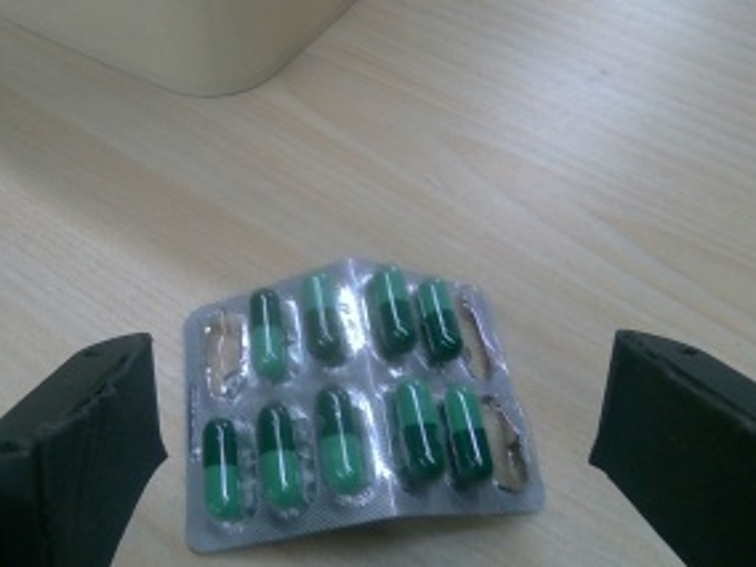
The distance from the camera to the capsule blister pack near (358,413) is 11.5 centimetres.
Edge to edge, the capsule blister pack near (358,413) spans 7.5 centimetres.
